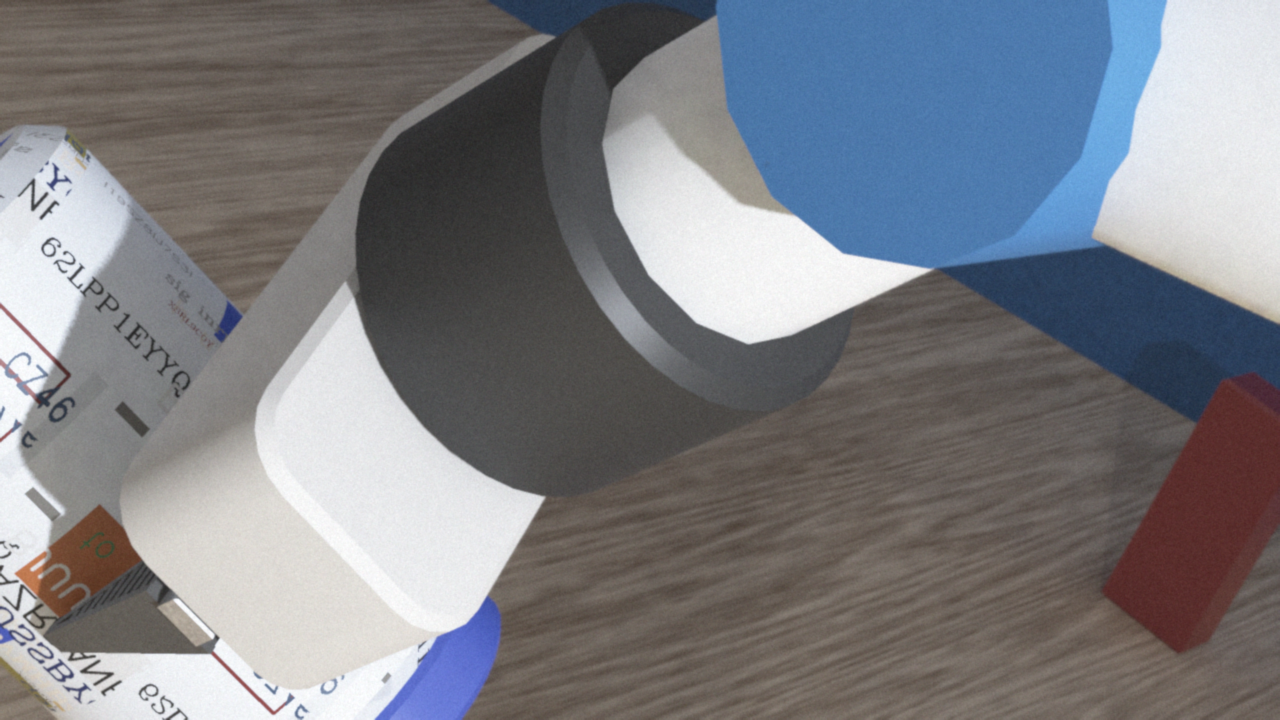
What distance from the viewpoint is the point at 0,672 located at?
6.373 feet

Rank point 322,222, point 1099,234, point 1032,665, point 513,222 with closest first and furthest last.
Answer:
point 1099,234, point 513,222, point 322,222, point 1032,665

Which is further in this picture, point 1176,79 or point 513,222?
point 513,222

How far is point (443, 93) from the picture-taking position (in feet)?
1.71

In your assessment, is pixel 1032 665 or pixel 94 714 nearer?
pixel 94 714

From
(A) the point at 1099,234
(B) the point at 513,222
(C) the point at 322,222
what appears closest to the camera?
(A) the point at 1099,234

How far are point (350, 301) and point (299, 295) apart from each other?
2.3 cm

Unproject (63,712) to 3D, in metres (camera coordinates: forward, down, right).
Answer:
(0.542, 0.072, -0.117)

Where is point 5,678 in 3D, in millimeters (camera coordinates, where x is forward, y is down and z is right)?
(1939, 232, -462)

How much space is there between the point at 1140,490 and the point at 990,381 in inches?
8.52

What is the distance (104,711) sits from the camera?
53.3 cm

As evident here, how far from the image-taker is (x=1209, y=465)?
8.544ft

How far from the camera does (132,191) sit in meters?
2.64

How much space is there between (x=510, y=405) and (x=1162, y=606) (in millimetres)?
2295

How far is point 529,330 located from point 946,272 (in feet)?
9.38

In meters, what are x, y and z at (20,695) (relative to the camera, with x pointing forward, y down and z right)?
(1.929, 0.243, -0.449)

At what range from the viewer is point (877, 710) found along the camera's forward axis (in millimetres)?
2355

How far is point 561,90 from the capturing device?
42.6cm

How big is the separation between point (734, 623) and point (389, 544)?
77.22 inches

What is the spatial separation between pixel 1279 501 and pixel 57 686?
2.18 metres

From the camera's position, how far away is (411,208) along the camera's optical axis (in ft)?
1.46

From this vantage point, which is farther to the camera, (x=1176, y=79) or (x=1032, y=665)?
(x=1032, y=665)

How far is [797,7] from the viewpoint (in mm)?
382
